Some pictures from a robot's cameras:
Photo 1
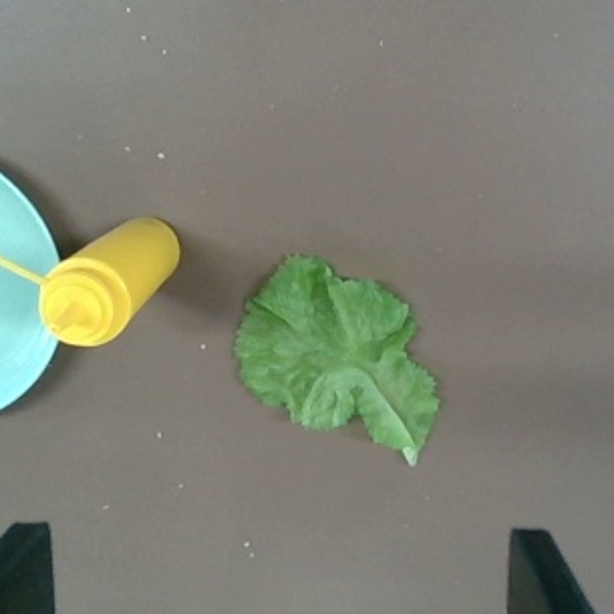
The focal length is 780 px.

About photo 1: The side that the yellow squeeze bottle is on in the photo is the left.
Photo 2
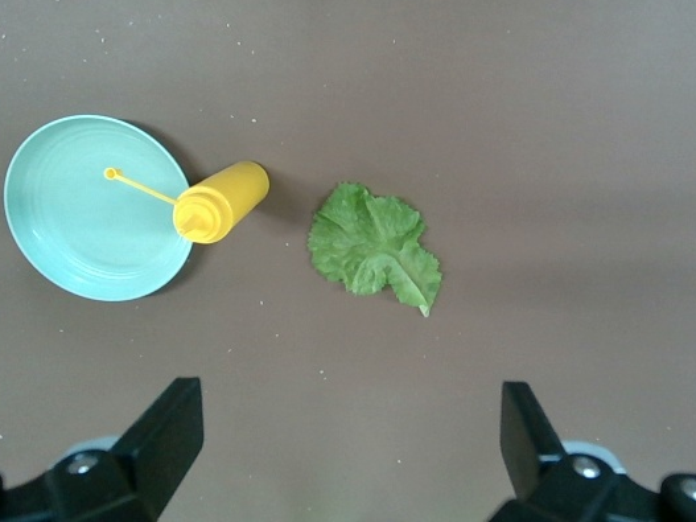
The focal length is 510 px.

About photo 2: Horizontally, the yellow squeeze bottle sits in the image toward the left.
